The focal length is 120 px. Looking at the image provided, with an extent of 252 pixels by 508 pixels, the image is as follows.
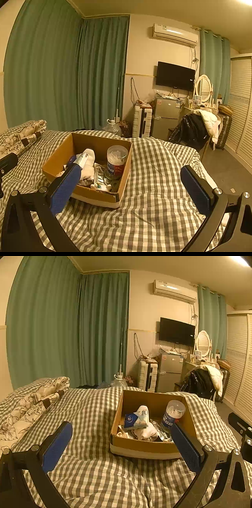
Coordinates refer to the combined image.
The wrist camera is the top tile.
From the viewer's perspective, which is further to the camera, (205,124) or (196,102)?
(196,102)

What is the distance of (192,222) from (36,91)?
1.55m

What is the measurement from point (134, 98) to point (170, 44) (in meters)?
1.27

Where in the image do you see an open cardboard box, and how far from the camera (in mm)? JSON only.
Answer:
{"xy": [94, 196], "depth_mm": 228}

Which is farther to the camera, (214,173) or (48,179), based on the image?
(214,173)

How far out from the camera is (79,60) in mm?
1887

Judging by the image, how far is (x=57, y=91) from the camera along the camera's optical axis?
4.829 feet

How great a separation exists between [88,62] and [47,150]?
2.05 metres

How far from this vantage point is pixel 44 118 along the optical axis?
1.24 metres

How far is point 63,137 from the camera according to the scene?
0.48 metres

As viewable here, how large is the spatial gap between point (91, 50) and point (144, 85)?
4.038ft

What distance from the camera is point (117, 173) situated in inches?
13.22

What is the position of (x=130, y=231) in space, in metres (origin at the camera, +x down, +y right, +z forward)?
(0.210, 0.007, 0.170)

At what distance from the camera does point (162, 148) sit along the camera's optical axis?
1.299ft

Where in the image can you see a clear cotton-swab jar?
[116,162]

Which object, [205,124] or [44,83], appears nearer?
[205,124]

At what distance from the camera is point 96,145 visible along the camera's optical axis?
0.39 m

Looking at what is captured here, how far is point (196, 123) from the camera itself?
1017mm

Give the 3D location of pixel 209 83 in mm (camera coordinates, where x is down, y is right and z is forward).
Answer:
(-826, 1572, 1750)
